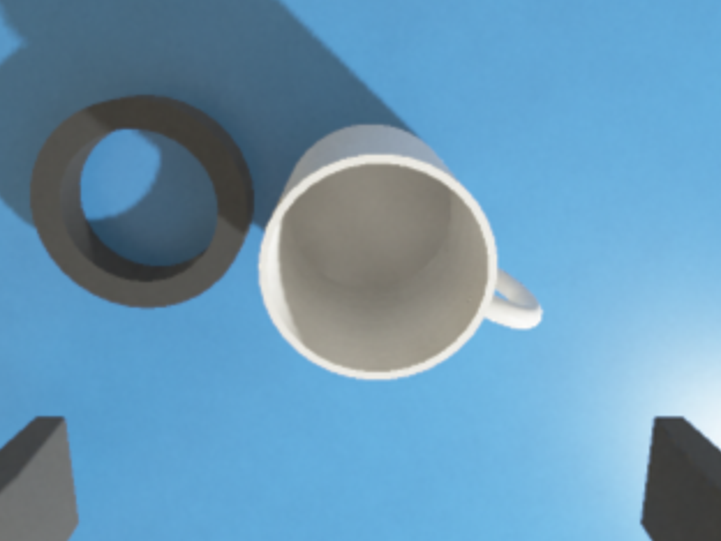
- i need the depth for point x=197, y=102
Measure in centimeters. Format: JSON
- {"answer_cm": 30.9}
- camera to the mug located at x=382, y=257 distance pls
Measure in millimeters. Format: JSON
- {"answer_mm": 334}
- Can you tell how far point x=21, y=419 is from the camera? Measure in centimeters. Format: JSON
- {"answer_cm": 36.8}
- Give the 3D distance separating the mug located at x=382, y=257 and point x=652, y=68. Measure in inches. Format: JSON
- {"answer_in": 6.5}
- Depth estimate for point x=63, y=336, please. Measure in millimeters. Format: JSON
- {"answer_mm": 351}
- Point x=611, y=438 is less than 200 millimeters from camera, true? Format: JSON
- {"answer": false}
